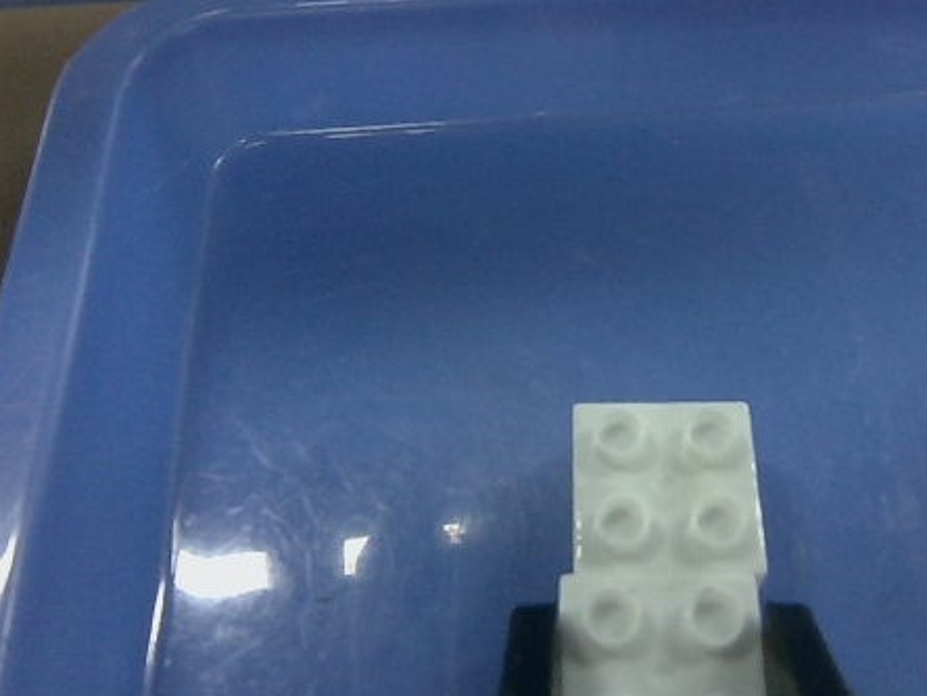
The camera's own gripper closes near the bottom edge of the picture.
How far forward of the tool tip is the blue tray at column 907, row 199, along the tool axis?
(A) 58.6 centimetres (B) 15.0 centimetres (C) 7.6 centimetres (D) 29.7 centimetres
C
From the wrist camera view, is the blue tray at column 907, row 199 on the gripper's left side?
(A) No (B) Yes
A
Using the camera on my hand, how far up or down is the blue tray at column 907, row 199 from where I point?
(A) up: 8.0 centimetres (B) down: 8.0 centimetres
A
